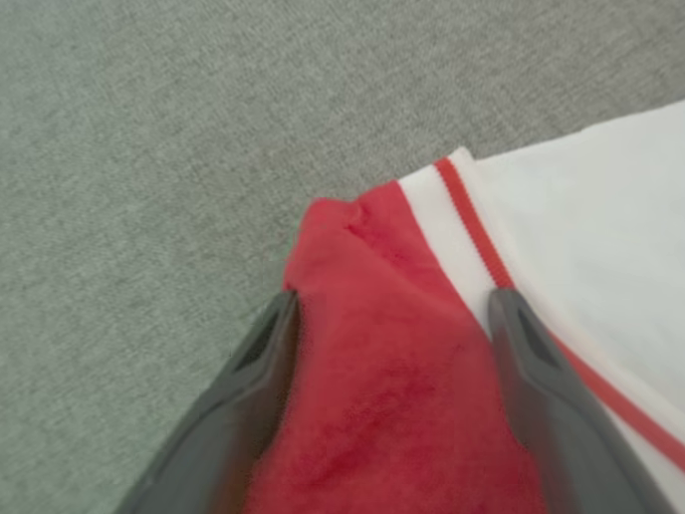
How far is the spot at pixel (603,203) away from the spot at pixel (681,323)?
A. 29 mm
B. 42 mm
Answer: A.
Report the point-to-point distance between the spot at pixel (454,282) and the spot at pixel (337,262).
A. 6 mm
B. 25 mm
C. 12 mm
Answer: B.
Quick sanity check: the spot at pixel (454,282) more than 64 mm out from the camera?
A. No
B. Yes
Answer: B.
